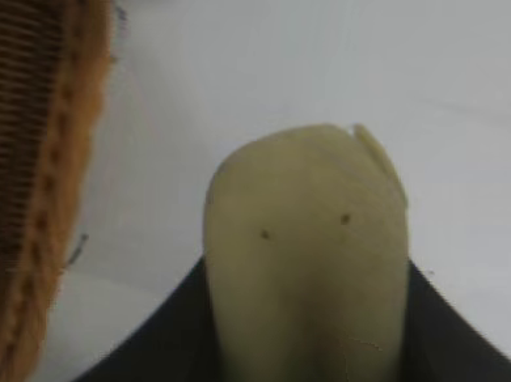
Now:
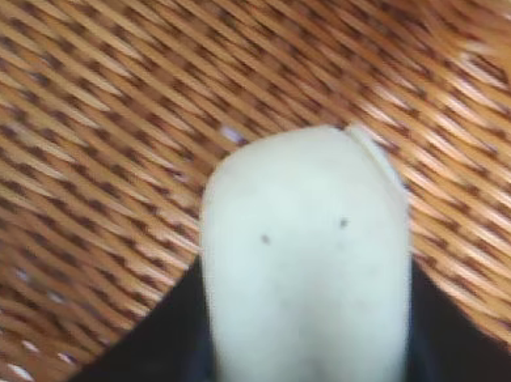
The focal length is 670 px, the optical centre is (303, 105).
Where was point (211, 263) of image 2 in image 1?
moved
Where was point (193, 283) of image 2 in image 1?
on the gripper
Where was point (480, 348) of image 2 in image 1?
on the gripper
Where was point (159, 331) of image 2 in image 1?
on the gripper
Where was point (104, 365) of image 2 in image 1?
on the gripper
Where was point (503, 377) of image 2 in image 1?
on the gripper
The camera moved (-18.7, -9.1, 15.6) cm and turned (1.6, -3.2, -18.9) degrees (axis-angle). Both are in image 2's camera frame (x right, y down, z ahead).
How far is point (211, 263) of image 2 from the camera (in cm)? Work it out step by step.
Match in image 1: it moved, so can't triangulate
Depth: about 9.0 cm
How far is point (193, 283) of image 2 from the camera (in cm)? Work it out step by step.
Match in image 1: it moves with the camera, so can't triangulate
Depth: about 10.3 cm
